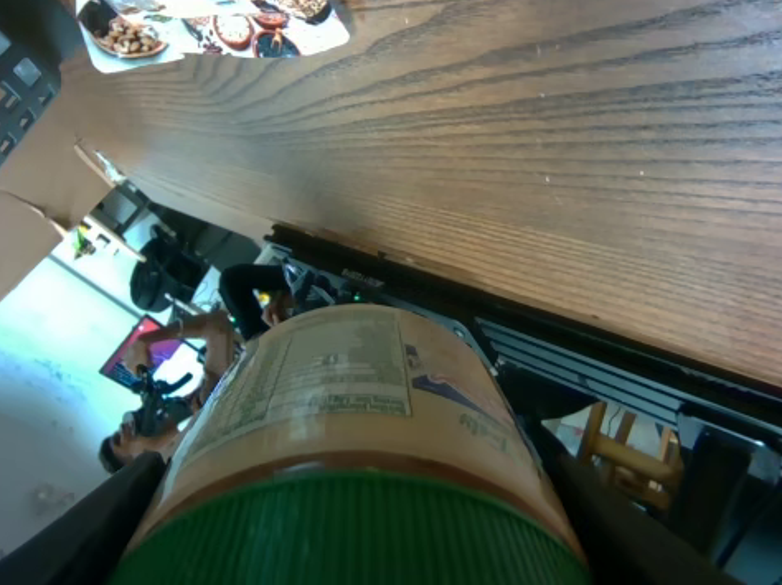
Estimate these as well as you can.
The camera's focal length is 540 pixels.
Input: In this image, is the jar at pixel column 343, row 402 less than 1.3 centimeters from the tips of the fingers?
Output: Nope
